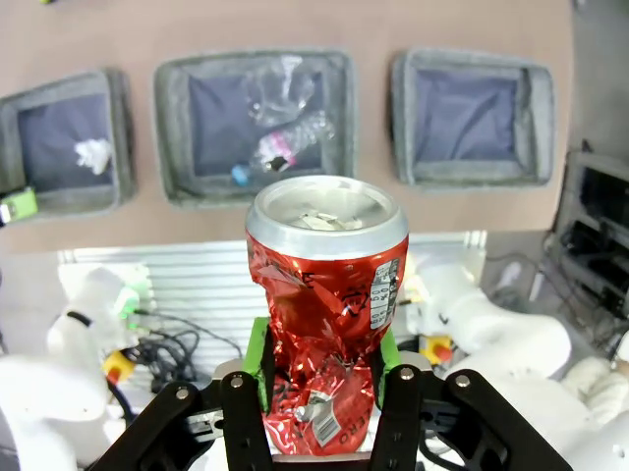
Operator: Does the camera see the point at x=13, y=308 from a shorter distance than the point at x=516, y=171? Write 1 for yes and 0 for no.
Robot: 0
Operator: Along the viewing direction, how far away is the point at x=316, y=120?
Robot: 50.9 cm
Operator: What's the distance from my viewpoint to the point at x=538, y=16?
Robot: 49.9 cm
